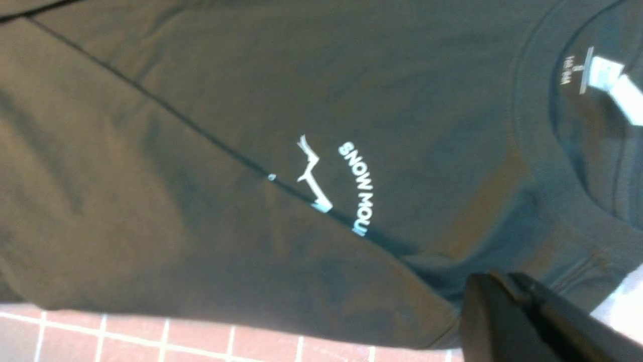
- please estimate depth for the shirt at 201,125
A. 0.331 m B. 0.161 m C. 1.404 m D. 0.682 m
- A
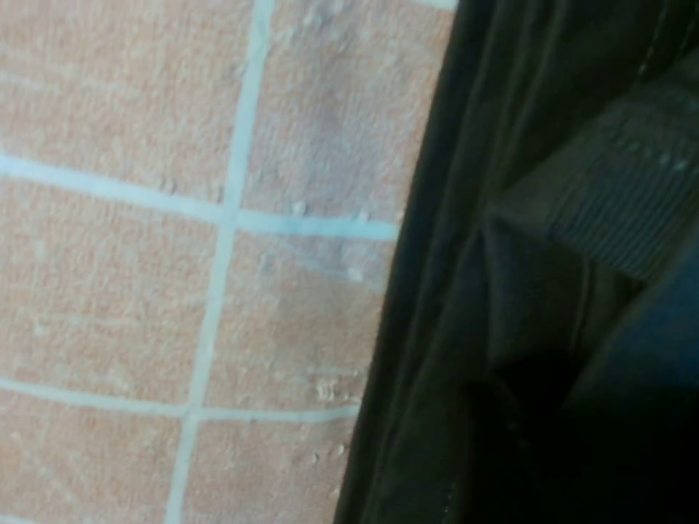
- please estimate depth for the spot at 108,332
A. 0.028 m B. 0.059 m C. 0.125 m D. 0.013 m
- C
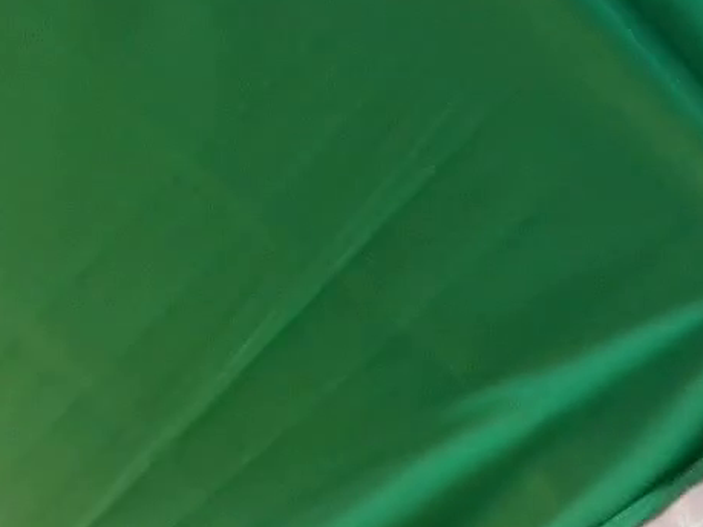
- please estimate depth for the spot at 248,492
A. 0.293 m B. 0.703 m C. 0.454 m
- B
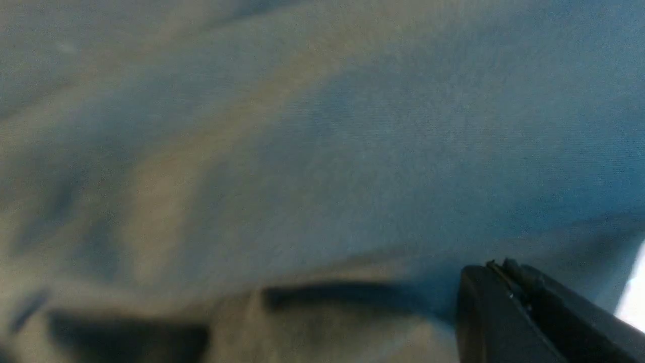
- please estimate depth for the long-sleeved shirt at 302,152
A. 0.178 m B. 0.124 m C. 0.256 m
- A
